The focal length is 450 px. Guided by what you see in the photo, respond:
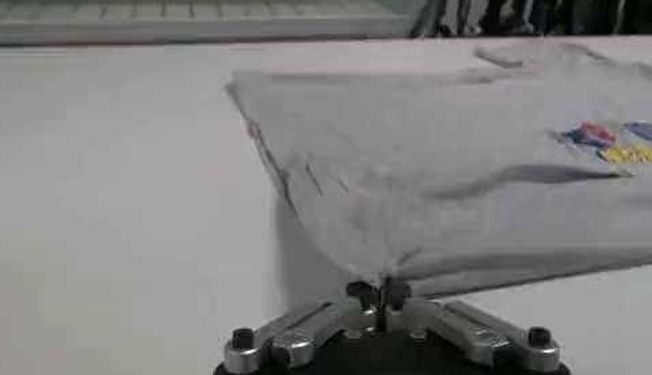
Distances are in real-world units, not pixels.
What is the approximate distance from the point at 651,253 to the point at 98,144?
40.7cm

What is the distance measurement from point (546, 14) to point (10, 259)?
1516 millimetres

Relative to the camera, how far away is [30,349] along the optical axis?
0.689 ft

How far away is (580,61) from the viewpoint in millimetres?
594

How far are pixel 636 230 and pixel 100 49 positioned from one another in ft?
1.919

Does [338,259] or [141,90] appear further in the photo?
[141,90]

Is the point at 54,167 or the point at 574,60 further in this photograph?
the point at 574,60

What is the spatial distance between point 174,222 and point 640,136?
42.7cm

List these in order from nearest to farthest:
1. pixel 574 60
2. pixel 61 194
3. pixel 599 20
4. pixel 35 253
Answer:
pixel 35 253
pixel 61 194
pixel 574 60
pixel 599 20

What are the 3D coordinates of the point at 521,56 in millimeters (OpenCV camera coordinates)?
(274, -184, 609)

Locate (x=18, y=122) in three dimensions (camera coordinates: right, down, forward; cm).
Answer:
(-26.0, -5.5, 39.0)

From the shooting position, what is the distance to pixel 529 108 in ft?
1.494

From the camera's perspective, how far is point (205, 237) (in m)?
0.278

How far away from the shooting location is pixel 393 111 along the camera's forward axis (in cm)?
42.9

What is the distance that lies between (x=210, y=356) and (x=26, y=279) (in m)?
0.115

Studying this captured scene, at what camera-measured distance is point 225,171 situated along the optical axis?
339 millimetres

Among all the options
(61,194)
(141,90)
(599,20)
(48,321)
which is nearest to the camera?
(48,321)

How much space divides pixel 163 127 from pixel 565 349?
1.117ft

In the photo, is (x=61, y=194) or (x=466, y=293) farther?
(x=61, y=194)

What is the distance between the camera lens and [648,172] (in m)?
0.353

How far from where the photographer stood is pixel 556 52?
627mm

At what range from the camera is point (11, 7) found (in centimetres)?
93.8

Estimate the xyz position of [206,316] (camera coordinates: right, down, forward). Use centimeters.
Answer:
(-5.9, 6.4, 22.8)
